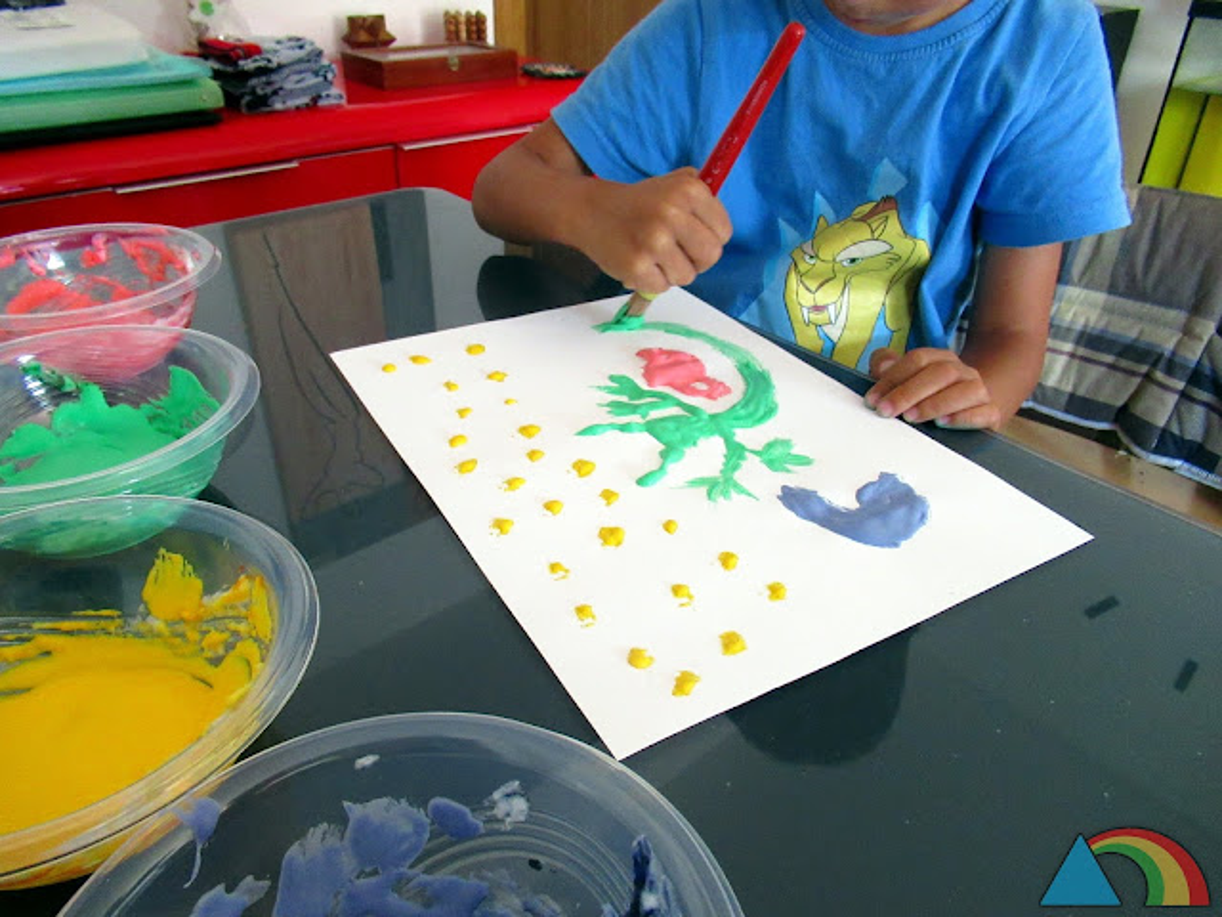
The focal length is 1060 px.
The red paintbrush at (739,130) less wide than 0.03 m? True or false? true
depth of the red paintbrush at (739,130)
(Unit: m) 0.615 m
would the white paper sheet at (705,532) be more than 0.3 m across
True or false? false
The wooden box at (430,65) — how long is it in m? 0.222 m
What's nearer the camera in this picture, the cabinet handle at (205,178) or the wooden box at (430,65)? the cabinet handle
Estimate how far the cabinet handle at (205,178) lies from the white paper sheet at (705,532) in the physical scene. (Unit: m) 0.880 m
